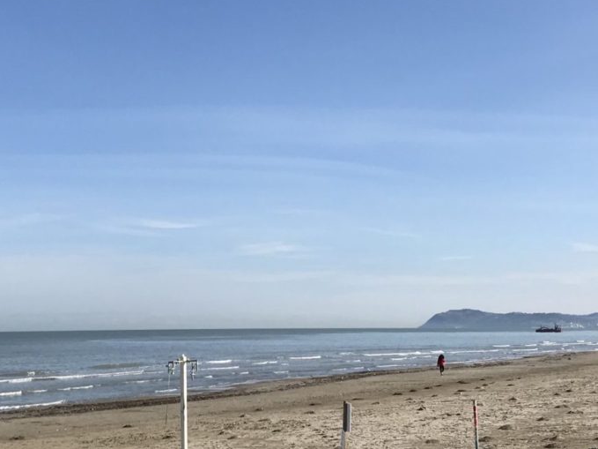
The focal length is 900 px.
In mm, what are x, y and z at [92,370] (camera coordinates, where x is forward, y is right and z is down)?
(63721, -14630, 10269)

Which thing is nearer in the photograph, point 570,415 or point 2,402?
point 570,415

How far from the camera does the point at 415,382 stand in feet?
153

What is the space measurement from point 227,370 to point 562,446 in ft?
152

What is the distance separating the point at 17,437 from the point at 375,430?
1046 centimetres

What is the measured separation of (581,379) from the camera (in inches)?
1596

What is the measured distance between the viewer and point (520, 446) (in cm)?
1966

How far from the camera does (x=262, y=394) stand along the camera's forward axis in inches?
1620

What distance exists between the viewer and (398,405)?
3176 cm

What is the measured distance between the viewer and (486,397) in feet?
108

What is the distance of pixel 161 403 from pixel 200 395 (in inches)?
271

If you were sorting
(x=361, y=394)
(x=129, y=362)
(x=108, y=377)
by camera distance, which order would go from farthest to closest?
(x=129, y=362) > (x=108, y=377) > (x=361, y=394)

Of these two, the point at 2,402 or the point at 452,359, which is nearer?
the point at 2,402

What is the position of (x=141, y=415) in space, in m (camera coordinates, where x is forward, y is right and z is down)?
(31.75, -5.53, 6.61)

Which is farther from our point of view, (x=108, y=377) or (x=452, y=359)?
(x=452, y=359)

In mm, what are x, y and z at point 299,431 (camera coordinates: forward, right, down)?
(23864, -13, 5340)

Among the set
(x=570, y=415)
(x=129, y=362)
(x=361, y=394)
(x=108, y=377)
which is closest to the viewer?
(x=570, y=415)

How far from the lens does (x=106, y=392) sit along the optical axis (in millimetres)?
43622

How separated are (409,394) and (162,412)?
10683 millimetres

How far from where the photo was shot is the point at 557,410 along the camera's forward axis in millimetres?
26756

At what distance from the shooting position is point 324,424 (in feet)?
82.7

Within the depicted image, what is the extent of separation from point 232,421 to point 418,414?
5.68m

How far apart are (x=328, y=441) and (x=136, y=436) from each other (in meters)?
6.39
